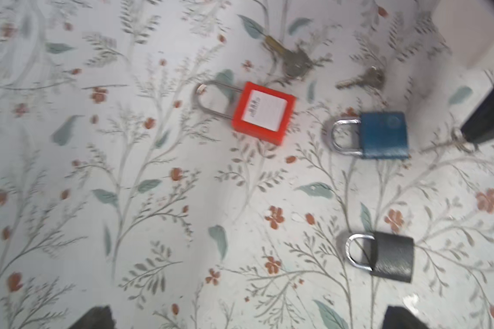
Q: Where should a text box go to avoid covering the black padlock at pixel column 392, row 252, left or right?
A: left
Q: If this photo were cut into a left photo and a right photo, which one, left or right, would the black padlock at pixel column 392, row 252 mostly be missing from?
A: left
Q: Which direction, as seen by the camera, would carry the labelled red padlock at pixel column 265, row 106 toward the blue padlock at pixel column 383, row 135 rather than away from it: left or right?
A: right
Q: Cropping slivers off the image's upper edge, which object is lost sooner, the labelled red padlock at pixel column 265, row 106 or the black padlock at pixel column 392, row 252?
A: the labelled red padlock
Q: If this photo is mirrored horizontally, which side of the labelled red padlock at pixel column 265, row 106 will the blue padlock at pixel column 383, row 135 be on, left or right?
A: left
